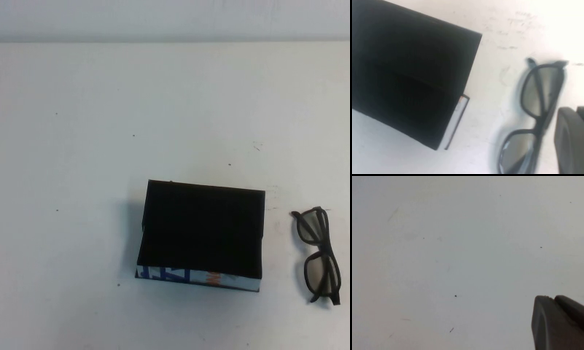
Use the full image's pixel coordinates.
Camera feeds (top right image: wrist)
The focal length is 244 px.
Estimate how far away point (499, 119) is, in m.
0.294
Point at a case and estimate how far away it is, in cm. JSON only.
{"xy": [409, 72], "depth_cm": 27.8}
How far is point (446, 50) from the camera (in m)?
0.264
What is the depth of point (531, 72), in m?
0.295
